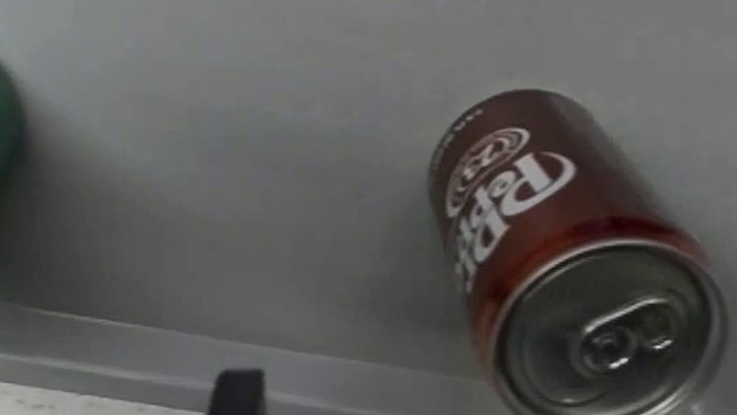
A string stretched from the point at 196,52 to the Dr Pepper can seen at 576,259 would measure 13.6 centimetres.
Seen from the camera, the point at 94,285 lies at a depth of 32.0 centimetres.
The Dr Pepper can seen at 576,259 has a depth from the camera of 21.3 centimetres.
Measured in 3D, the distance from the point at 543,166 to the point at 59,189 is 15.2 centimetres.
